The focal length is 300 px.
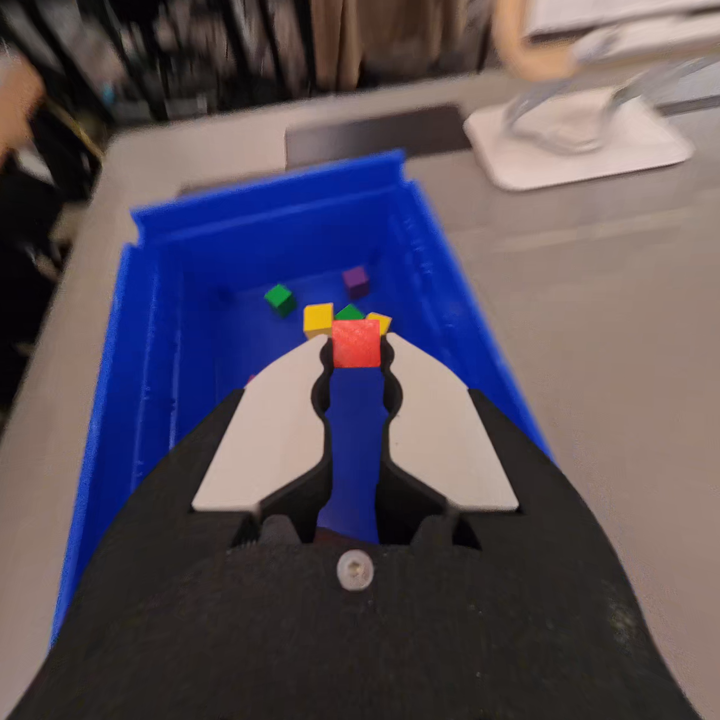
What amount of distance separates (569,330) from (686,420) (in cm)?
10.2

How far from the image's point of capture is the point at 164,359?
0.716 ft

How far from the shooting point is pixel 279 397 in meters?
0.090

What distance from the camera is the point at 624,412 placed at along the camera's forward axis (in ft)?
0.772

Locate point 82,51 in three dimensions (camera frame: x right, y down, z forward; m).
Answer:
(-2.216, -2.459, 2.411)

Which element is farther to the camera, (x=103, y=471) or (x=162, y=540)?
(x=103, y=471)

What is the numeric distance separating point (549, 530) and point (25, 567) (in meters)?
0.346

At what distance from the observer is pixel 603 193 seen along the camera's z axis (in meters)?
0.339

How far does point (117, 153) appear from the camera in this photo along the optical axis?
45.3cm

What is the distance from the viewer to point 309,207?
252 millimetres

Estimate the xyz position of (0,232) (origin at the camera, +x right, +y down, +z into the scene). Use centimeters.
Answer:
(-51.6, -18.3, 43.4)

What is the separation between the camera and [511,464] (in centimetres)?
7.1

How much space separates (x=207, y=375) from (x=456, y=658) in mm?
269

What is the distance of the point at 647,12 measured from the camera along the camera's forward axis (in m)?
0.220

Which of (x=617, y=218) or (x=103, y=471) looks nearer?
(x=103, y=471)

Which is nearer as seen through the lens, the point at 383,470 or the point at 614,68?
the point at 383,470

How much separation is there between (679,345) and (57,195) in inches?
50.10
